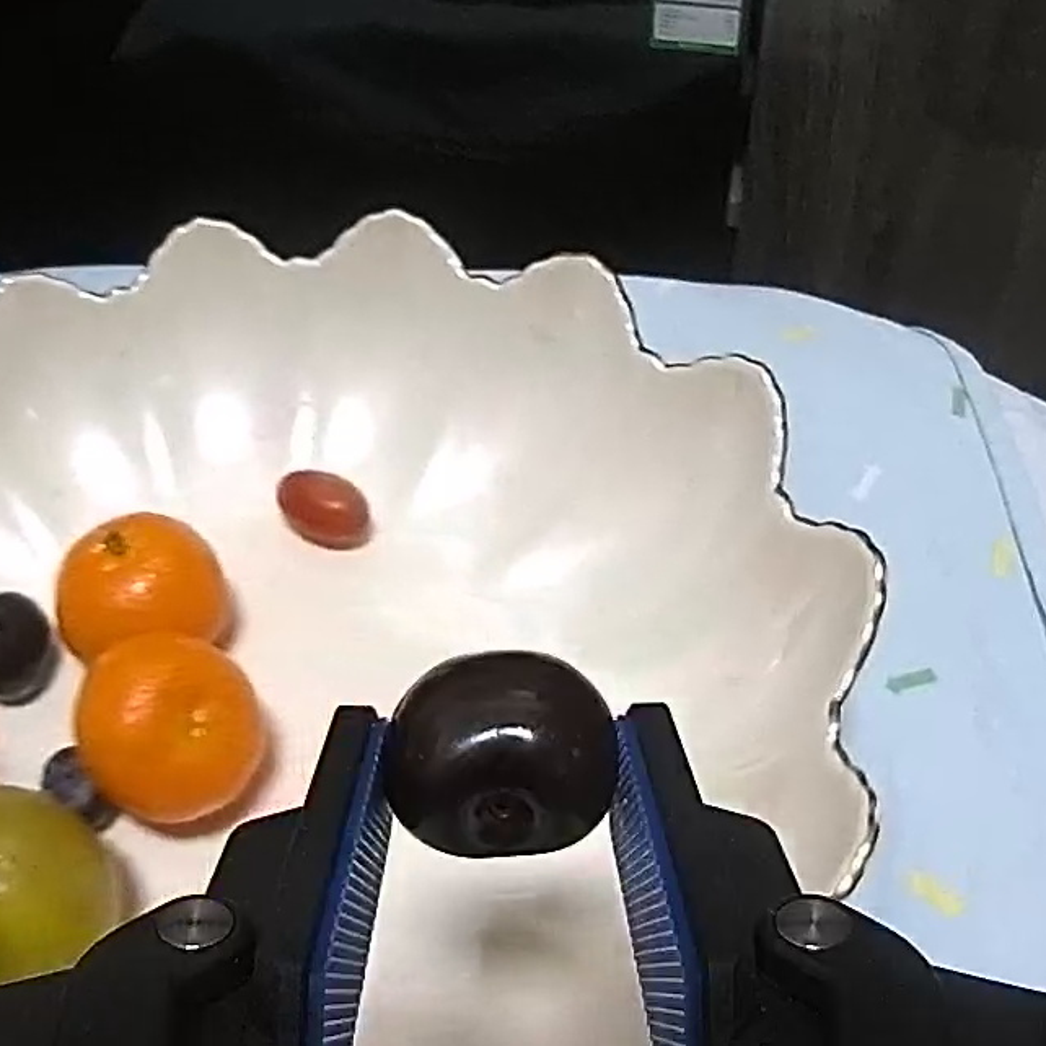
Operator: Is the 0.047m finger gap wide enough to fit the glossy dark plum-like fruit at [497, 748]? True or false?
Robot: True
Operator: The spot occupied by the glossy dark plum-like fruit at [497, 748] is where the scalloped white bowl at [569, 491] needs to end up; what move in the camera's left/right, up/down and forward/back directions gets it there? Measure in meters.
Robot: 0.019m left, 0.024m down, 0.163m back
